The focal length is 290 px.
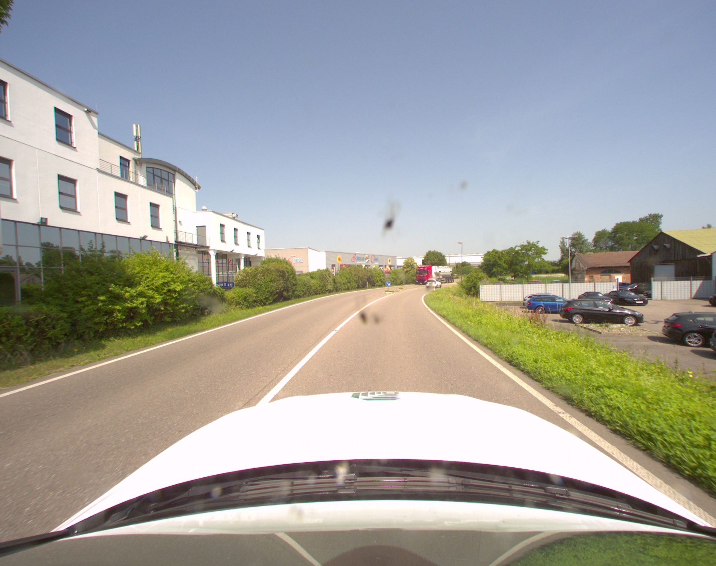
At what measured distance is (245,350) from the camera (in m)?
6.74

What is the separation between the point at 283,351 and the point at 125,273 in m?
5.00

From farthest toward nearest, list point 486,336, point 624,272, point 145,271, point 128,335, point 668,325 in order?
point 624,272 > point 668,325 > point 145,271 > point 128,335 > point 486,336

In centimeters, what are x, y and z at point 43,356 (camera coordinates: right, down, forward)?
(-616, 142, 608)

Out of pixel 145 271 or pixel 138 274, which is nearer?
pixel 138 274

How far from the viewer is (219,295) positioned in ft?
44.4

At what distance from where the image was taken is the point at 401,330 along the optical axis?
30.1 feet

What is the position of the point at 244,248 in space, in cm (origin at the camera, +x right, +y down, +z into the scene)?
(-1630, -498, 4334)

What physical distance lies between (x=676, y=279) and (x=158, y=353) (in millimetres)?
52657

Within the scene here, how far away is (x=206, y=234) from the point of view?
35.4 metres

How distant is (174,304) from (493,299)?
3483cm

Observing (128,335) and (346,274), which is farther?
(346,274)

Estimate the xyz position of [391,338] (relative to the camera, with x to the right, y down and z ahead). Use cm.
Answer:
(93, 149, 785)

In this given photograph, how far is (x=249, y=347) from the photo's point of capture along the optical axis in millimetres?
6972

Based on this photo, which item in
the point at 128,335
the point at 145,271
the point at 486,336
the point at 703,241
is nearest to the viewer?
the point at 486,336

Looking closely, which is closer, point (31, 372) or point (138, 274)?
point (31, 372)

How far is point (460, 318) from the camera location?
413 inches

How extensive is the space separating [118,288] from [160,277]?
137cm

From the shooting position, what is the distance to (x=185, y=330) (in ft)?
29.4

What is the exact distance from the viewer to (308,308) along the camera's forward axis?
16508 mm

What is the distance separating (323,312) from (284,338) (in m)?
6.45

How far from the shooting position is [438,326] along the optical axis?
9812mm

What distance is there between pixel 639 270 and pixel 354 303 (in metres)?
47.8
